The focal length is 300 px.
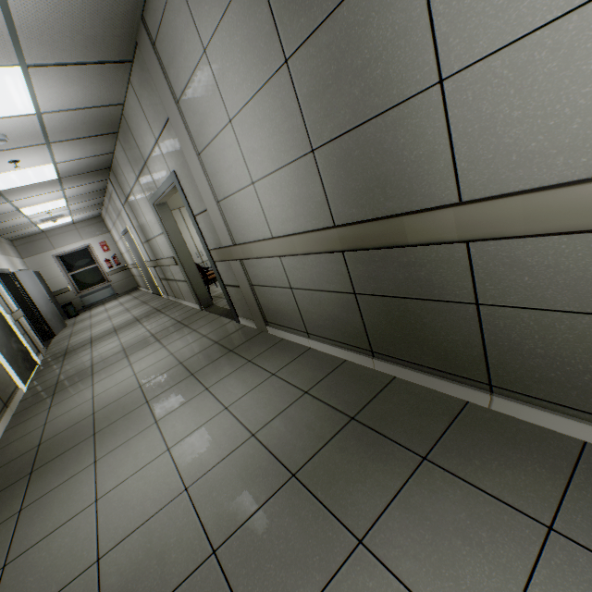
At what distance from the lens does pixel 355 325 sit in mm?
2271

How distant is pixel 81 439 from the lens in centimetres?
279

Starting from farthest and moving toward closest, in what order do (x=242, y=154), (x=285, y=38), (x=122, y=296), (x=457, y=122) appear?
1. (x=122, y=296)
2. (x=242, y=154)
3. (x=285, y=38)
4. (x=457, y=122)

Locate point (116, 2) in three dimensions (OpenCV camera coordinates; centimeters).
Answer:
(-146, -238, 240)

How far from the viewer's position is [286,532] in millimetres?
1390

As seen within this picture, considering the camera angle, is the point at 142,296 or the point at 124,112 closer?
the point at 124,112

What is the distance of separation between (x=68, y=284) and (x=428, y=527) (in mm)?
14304

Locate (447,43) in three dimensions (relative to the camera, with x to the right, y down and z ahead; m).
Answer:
(0.56, -0.93, 1.09)

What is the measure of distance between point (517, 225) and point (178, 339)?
14.7ft

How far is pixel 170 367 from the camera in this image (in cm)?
368

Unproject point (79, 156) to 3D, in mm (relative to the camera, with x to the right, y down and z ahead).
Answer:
(-3853, -2473, 5258)

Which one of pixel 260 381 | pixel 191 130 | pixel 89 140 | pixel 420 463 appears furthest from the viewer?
pixel 89 140

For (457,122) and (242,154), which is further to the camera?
(242,154)

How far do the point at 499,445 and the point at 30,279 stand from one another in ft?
37.9

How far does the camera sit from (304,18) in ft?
4.86

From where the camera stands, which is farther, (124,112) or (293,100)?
(124,112)

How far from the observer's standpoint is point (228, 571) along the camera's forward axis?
132cm

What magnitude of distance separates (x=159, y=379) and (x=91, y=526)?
5.73 feet

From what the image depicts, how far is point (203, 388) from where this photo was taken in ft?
9.56

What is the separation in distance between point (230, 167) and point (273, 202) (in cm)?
62

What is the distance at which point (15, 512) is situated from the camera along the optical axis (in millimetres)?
2148

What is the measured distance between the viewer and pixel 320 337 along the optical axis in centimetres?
276

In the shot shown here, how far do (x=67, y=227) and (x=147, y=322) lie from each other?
8.39 metres
